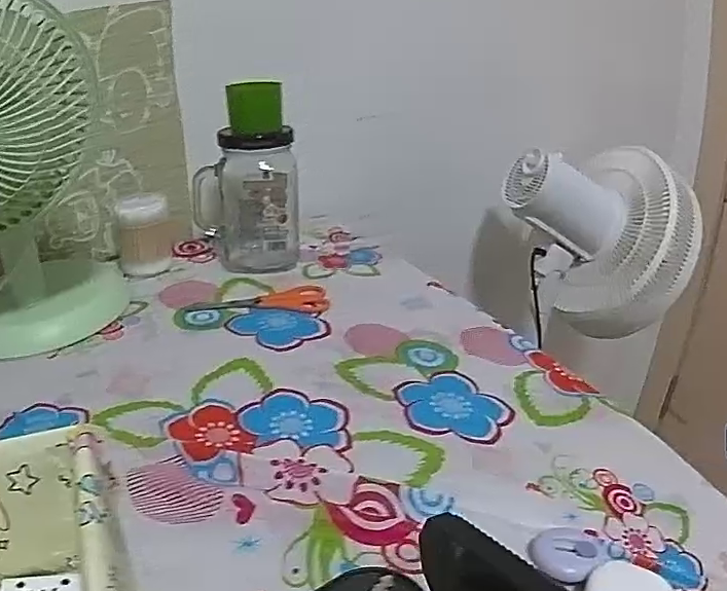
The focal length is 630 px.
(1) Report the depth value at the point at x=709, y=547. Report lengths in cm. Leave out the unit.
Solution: 33
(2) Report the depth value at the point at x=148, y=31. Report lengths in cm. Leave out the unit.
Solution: 60
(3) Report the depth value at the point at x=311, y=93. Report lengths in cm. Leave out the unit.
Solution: 73
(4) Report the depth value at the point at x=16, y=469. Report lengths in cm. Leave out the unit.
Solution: 23
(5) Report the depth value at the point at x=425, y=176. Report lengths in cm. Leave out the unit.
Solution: 88
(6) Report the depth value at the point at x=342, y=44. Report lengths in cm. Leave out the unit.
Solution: 73
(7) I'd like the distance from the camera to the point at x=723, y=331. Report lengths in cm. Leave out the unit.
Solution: 121
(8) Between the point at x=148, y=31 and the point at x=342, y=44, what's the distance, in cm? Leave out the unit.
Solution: 23
